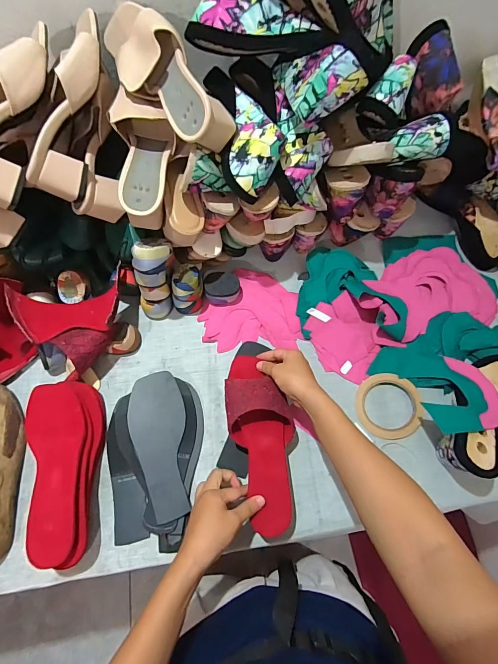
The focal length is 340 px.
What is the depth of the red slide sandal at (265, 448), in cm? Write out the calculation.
Endpoints: (243, 343), (282, 536)
Actual span ~ 27.9 cm
Span in the image = sqrt((282 - 243)**2 + (536 - 343)**2) = 197 px
Distance from the camera = focal length * actual span / span in the image = 340 * 27.9 / 197 = 48.2 cm
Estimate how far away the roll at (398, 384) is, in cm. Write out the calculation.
Endpoints: (355, 408), (423, 408)
Actual span ~ 10.8 cm
Span in the image = 423 - 355 = 68 px
Distance from the camera = focal length * actual span / span in the image = 340 * 10.8 / 68 = 54.0 cm
